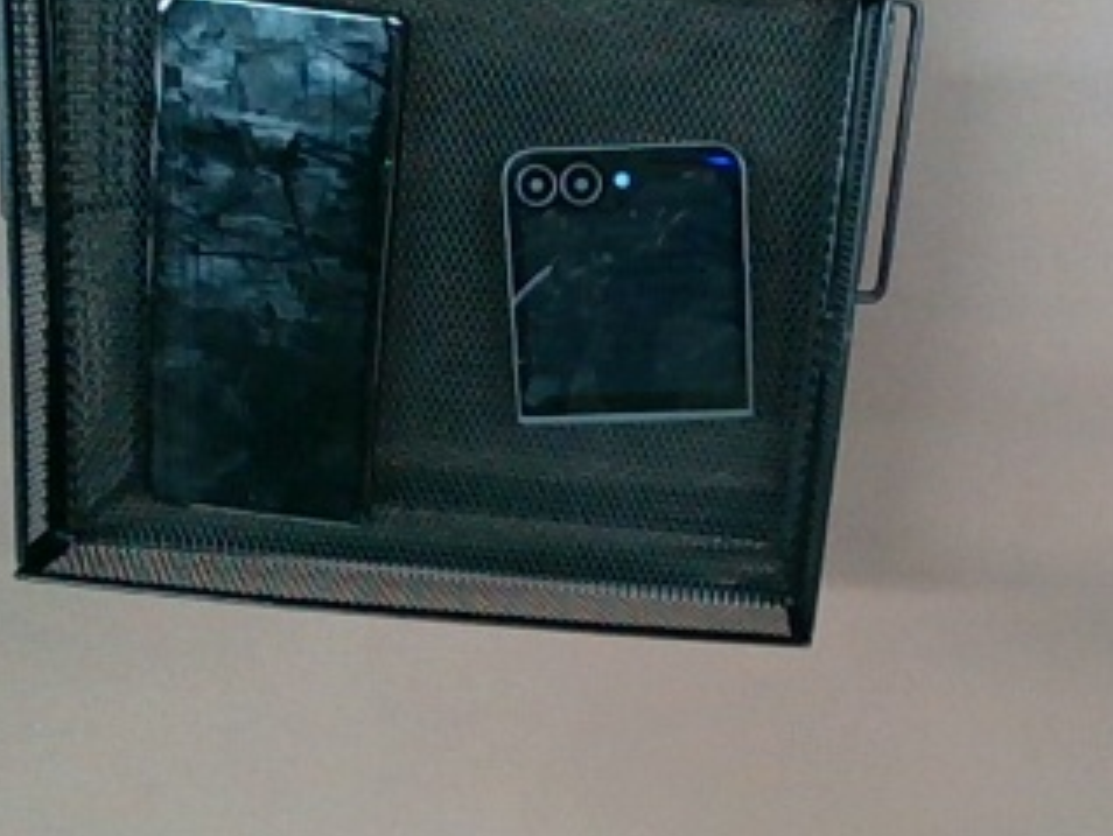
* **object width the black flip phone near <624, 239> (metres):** 0.07
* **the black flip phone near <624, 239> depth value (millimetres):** 400
